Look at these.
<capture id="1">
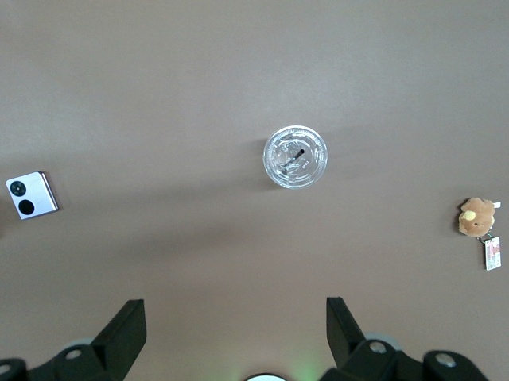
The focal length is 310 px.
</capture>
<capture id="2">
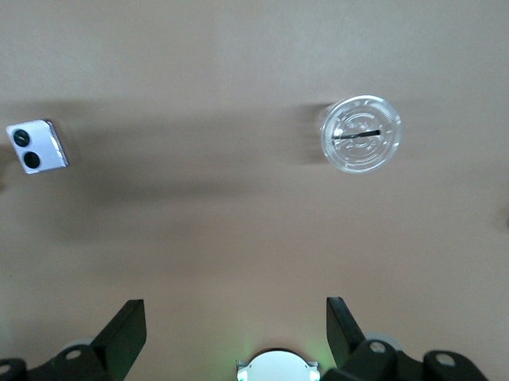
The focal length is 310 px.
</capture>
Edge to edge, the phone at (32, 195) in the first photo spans 3.2 inches.
